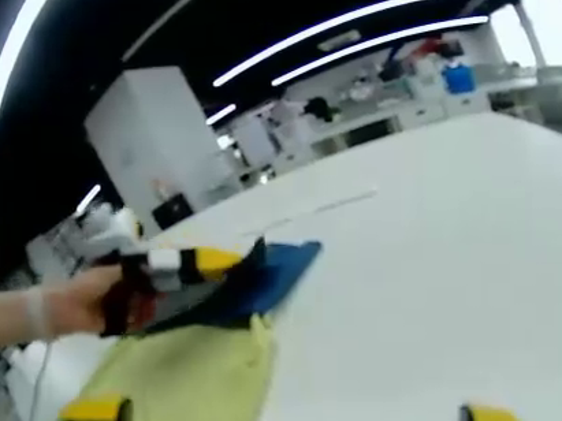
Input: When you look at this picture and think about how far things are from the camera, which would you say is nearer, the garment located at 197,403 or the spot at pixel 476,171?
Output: Of the garment located at 197,403 and the spot at pixel 476,171, nearest the camera position is the garment located at 197,403.
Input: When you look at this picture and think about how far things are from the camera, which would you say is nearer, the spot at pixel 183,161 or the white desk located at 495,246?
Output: Of the spot at pixel 183,161 and the white desk located at 495,246, nearest the camera position is the white desk located at 495,246.
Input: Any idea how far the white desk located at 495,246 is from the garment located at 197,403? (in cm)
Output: A straight line from the white desk located at 495,246 to the garment located at 197,403 would be 30.3 cm long.
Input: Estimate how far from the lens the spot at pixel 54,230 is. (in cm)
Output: Looking through the camera, the spot at pixel 54,230 is about 471.0 cm away.
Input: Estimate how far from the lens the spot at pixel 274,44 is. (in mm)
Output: From the viewpoint of this photo, the spot at pixel 274,44 is 4477 mm away.
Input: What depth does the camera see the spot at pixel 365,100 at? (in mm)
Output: The estimated depth of the spot at pixel 365,100 from the camera is 5518 mm.
